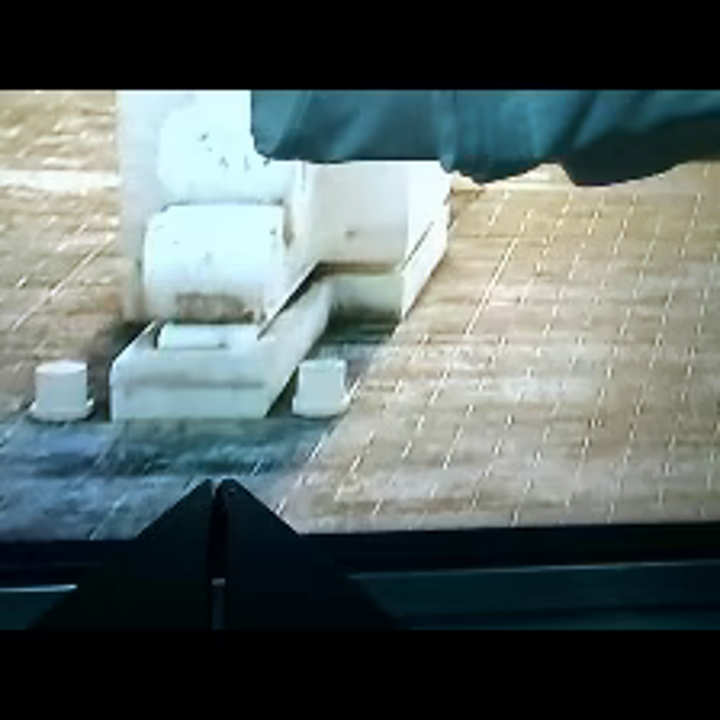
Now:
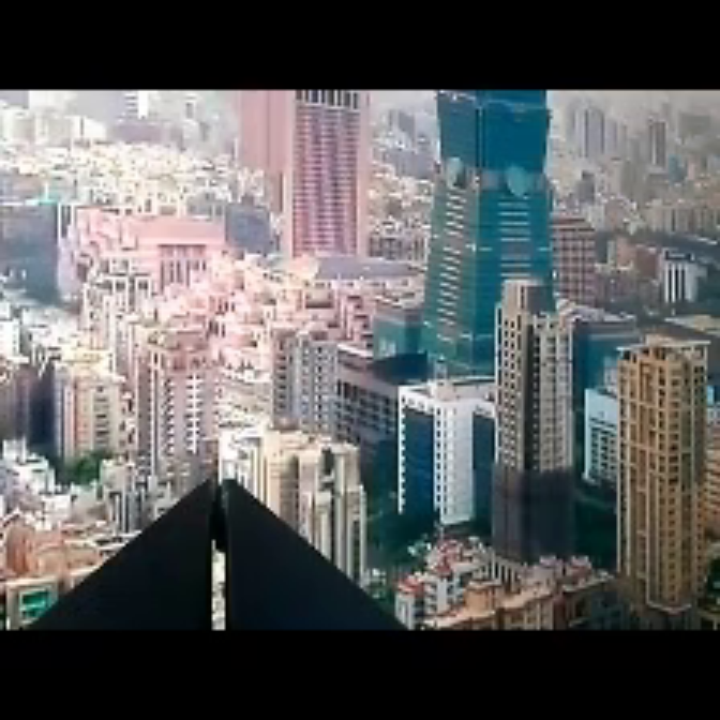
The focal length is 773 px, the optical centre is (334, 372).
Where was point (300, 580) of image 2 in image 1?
on the gripper
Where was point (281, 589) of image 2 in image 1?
on the gripper
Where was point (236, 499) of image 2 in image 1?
on the gripper
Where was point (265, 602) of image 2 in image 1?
on the gripper
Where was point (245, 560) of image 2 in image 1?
on the gripper
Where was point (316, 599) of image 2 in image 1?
on the gripper
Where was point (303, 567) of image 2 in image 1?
on the gripper
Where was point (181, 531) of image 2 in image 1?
on the gripper
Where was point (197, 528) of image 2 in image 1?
on the gripper
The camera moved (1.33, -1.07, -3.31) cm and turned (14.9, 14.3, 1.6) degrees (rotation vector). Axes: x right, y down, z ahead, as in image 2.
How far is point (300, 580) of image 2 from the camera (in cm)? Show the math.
In image 1: it moves with the camera, so can't triangulate
Depth by eye ≈ 11.4 cm
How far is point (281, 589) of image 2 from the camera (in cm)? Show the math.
In image 1: it moves with the camera, so can't triangulate
Depth by eye ≈ 11.0 cm
